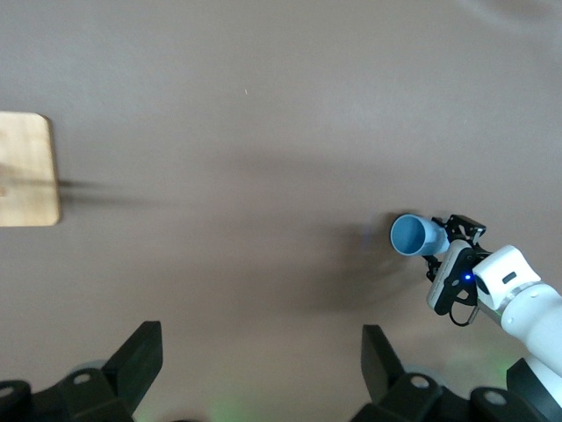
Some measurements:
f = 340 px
[request] The spot at 112,55 or the spot at 535,76: which one is nearer the camera?
[reply] the spot at 112,55
[request] how far apart the spot at 419,275 and the spot at 13,157
[reply] 755 mm
[request] Depth of the spot at 353,134 from the viewer?
[reply] 611 mm
